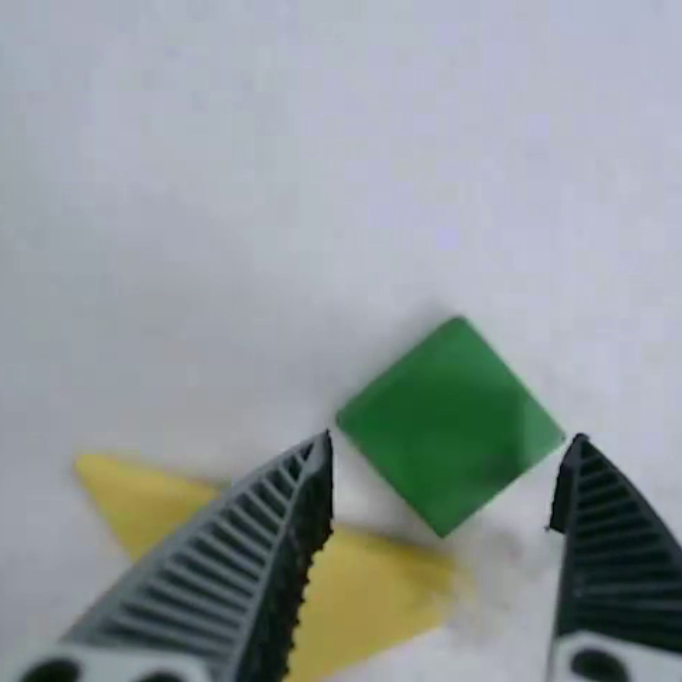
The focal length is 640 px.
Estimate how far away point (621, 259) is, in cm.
13.3
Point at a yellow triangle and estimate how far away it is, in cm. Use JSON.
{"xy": [378, 590], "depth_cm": 14.4}
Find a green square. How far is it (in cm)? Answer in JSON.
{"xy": [448, 425], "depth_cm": 13.4}
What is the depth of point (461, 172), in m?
0.128
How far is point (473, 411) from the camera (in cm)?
13.3
